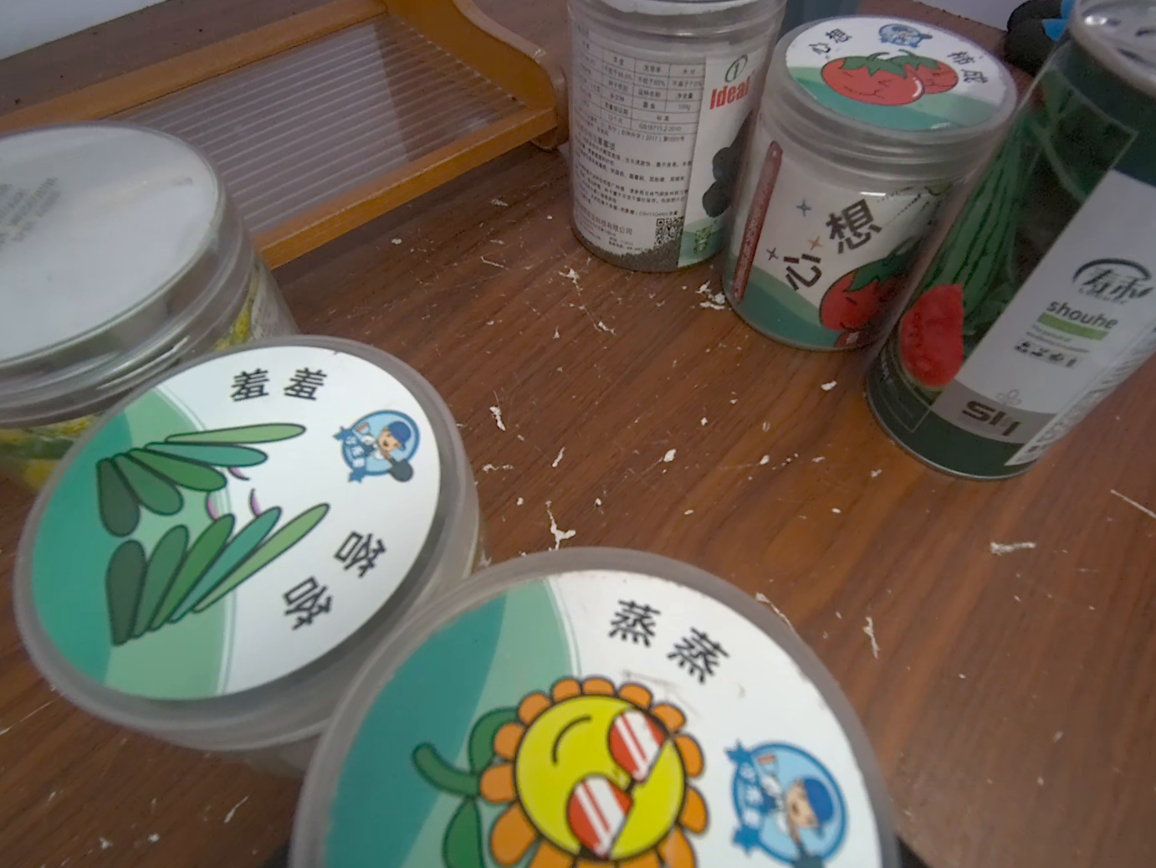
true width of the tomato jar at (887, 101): 72 millimeters.
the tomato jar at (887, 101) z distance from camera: 189 millimeters.
